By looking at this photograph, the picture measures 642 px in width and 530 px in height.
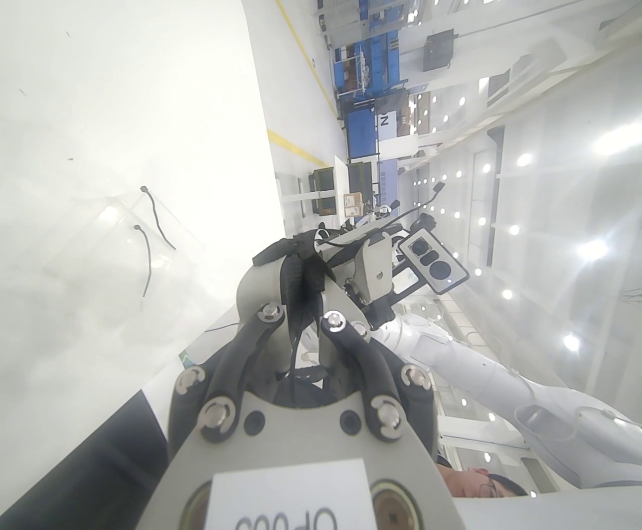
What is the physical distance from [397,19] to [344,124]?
6.395 ft

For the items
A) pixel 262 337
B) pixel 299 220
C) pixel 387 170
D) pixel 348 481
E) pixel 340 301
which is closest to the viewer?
pixel 348 481

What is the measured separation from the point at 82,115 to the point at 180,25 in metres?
0.23

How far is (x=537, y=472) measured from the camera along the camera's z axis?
3309 mm

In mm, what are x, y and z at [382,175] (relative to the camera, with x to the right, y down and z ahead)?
(1935, -2296, 5870)

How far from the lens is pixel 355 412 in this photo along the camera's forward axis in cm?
6.4

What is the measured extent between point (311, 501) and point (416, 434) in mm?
32

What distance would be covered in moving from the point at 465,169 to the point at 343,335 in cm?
711.3

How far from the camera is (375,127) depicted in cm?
549.3

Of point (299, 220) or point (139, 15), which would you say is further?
point (299, 220)

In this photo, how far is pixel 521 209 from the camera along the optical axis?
4.12 m

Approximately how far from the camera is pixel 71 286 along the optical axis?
19.2 centimetres

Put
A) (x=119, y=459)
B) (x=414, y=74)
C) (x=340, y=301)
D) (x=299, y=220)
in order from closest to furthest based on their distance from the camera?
(x=340, y=301) < (x=119, y=459) < (x=299, y=220) < (x=414, y=74)

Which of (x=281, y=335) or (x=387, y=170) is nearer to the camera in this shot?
(x=281, y=335)

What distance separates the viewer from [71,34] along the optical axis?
20.0 cm

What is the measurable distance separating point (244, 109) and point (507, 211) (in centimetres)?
568.7

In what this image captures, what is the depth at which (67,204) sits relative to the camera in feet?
0.63

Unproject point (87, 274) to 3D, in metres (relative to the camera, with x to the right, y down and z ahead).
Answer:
(-0.201, 0.010, 0.203)

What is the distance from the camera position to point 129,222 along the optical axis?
240mm

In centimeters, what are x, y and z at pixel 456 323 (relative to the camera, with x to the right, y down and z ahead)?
(347.9, 141.2, 526.2)

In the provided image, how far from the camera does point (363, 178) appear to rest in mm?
3027

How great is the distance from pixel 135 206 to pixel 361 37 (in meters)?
6.12

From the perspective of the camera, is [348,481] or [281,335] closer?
[348,481]
